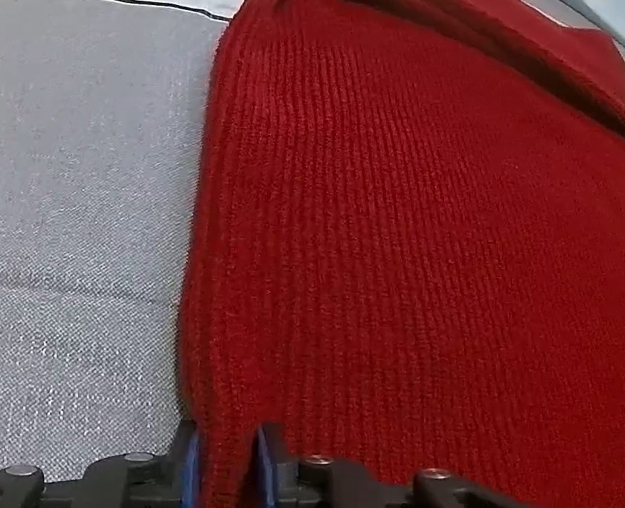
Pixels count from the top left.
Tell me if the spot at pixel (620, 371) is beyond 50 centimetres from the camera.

No

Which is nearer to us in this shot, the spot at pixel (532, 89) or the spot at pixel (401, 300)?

The spot at pixel (401, 300)

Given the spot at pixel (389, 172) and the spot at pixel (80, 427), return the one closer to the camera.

The spot at pixel (80, 427)

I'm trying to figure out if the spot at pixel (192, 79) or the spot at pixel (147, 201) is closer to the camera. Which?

The spot at pixel (147, 201)

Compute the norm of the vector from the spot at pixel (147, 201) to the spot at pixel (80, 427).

9.7 centimetres

